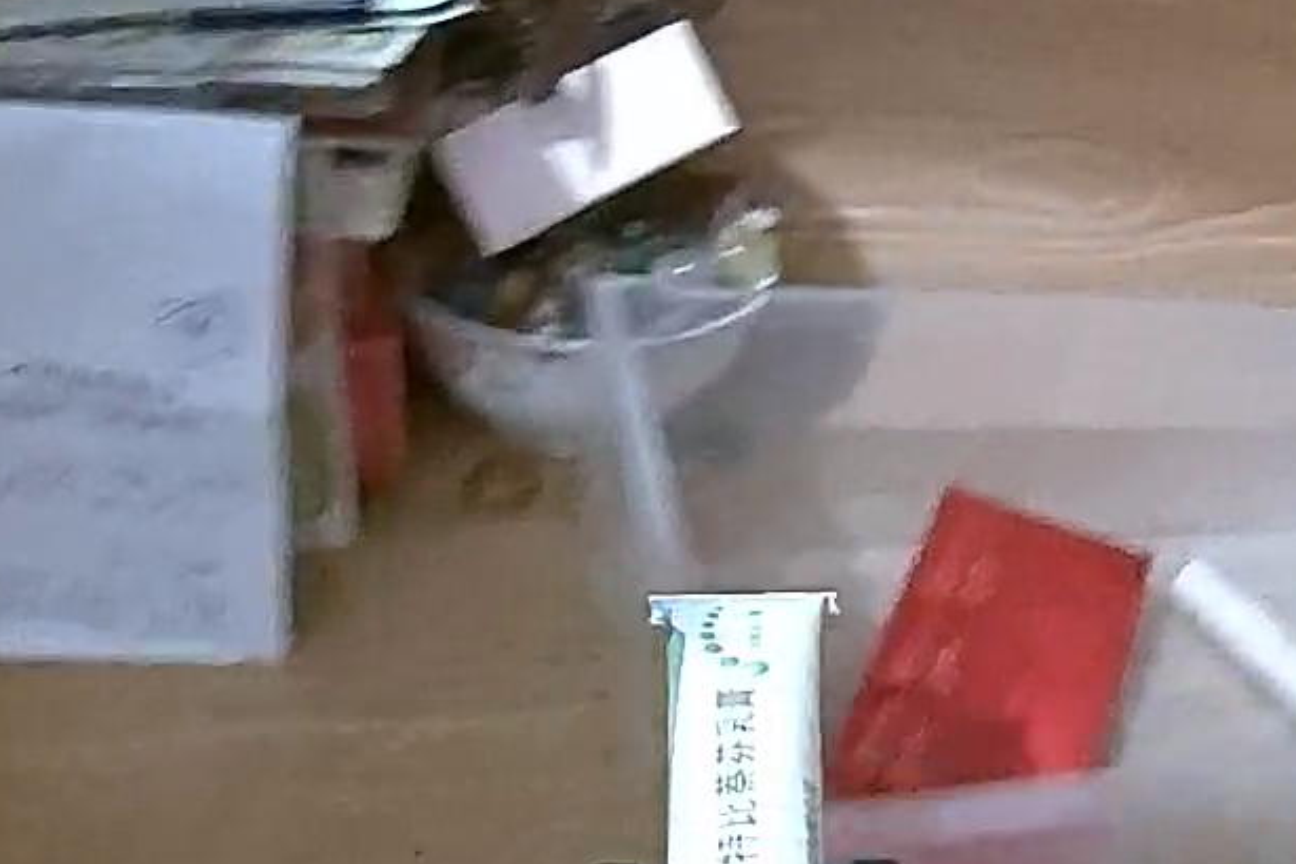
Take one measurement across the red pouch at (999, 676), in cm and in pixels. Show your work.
True span ≈ 5.5 cm
Edges: (882, 635), (1114, 717)
Apparent span = √((1114 − 882)² + (717 − 635)²) = 246 px
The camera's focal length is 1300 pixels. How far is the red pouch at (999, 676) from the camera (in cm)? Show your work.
Distance = focal length × true span / apparent span = 1300 × 5.5 / 246 = 29.1 cm
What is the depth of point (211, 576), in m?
0.278
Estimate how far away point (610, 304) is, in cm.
28.0
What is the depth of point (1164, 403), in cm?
34.2
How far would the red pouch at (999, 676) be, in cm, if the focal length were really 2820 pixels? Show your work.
Distance = focal length × true span / apparent span = 2820 × 5.5 / 246 = 63.0 cm
